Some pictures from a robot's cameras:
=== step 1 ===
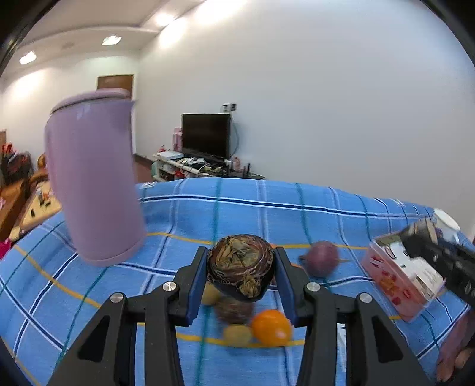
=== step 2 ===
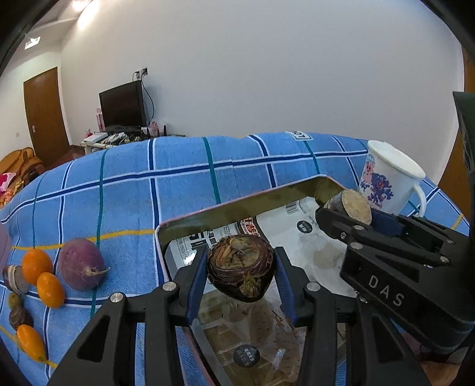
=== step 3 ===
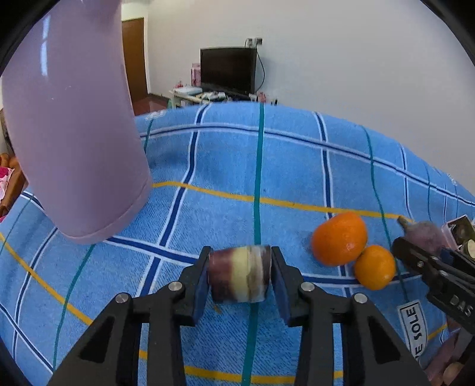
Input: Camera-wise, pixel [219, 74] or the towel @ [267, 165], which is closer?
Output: towel @ [267, 165]
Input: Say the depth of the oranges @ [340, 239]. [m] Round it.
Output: 0.11
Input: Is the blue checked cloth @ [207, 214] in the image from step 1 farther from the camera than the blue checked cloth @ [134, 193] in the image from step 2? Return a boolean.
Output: true
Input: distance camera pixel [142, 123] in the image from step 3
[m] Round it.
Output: 0.23
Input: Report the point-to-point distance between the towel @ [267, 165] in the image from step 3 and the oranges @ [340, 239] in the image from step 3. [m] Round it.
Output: 0.11
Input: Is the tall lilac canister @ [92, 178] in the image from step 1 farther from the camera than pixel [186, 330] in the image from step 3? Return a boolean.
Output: true
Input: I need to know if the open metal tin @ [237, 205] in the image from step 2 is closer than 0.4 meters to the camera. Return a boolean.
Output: true
